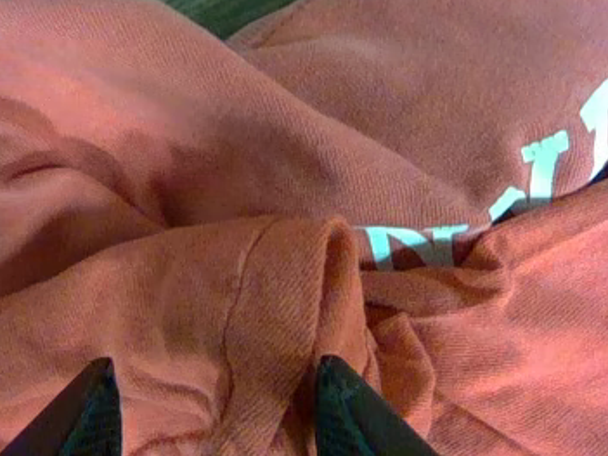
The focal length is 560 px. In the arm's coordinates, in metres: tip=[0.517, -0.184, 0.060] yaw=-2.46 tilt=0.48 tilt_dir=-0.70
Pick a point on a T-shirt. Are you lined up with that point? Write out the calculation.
T-shirt: at (430, 184)
Going straight down, the gripper lands at: (218, 381)
Gap right in the picture ≈ 0.040 m
Gap up in the picture ≈ 0.035 m
Picture right, in the arm's axes = (cos(yaw), sin(yaw)) = (cos(-2.46), sin(-2.46)) = (-0.777, -0.630)
Picture up, in the arm's axes = (-sin(yaw), cos(yaw)) = (0.630, -0.777)
Move = gap right × picture right + gap up × picture up = 0.040 × (-0.777, -0.630) + 0.035 × (0.630, -0.777) = (-0.009, -0.052) m
Goal = tip + move = (0.517, -0.184) + (-0.009, -0.052) = (0.508, -0.236) m
Distance to move = √((-0.009)² + (-0.052)²) = 0.053 m
Lined up (within 0.02 m)? 0.053 ≥ 0.02, so no
